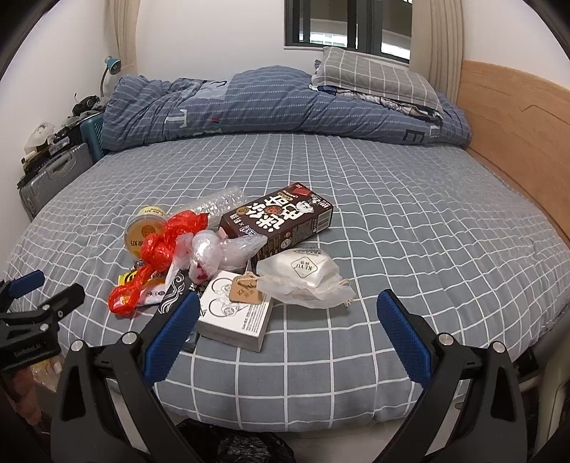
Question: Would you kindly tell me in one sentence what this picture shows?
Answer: The picture shows an assortment of packages and bagged items on a bed with a grey checked cover, with black gripper parts in the foreground.

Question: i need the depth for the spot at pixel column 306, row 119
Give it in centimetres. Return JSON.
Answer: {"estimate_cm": 82.7}

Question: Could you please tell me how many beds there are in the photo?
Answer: There is one bed.

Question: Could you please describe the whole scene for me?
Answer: A bed with a grey checked cover stands in a bedroom, with a collection of packaged items and bags grouped on it. Folded bedding lies at the far end beneath a dark-framed window with pale curtains, and a wooden panel stands on the right. Black gripper parts are visible in the foreground and at the left edge.

